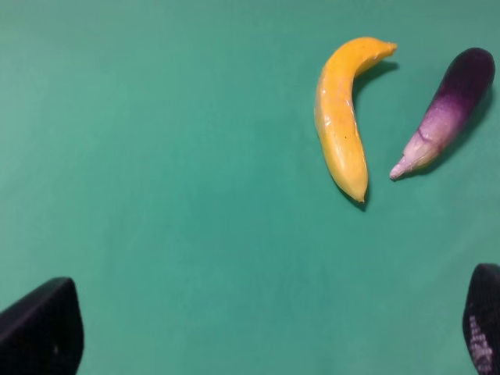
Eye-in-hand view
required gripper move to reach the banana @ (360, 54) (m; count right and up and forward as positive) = 0.10, 0.02, 0.36
